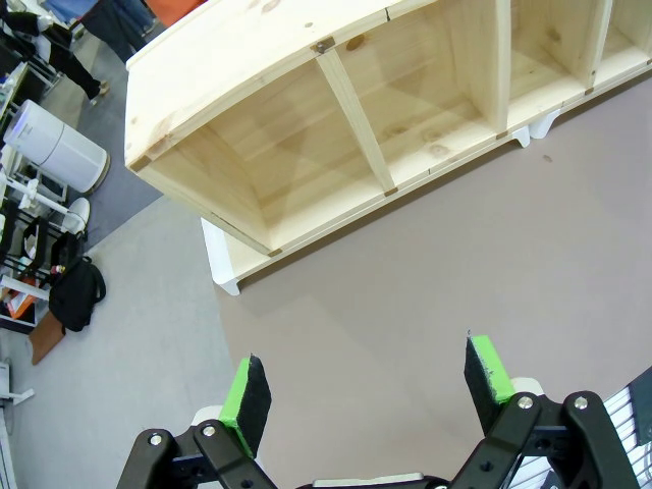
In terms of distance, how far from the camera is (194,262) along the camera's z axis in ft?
5.893

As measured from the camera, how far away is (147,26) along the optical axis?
2.770m

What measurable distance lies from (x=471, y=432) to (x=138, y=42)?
139.16 inches

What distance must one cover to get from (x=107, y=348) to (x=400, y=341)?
6.576ft

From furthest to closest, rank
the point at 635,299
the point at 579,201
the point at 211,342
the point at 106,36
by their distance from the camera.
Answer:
the point at 106,36
the point at 211,342
the point at 579,201
the point at 635,299

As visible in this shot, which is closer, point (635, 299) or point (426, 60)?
point (635, 299)

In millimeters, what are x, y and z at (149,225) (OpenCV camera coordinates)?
(-1047, -144, 2019)

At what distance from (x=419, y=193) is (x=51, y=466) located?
2.960 m

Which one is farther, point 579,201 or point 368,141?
point 579,201

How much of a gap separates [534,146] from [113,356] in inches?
86.03

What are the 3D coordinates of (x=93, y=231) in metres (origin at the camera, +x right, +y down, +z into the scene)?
(-1.654, -0.130, 2.267)

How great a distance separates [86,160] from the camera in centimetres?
225.8

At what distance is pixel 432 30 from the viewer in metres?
0.464

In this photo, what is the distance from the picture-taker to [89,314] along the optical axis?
1966 mm

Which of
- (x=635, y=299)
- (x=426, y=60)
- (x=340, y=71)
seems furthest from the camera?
(x=426, y=60)

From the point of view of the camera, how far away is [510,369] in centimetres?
43.0

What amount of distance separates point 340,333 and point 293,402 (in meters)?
0.129

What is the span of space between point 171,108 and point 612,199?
1.960 feet

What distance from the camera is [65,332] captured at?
81.69 inches

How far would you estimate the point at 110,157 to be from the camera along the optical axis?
2.485 metres

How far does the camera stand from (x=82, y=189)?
239.4cm

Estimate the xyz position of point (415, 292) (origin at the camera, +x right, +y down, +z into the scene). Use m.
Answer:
(0.127, 0.061, 0.513)

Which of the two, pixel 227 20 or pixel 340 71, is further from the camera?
pixel 227 20
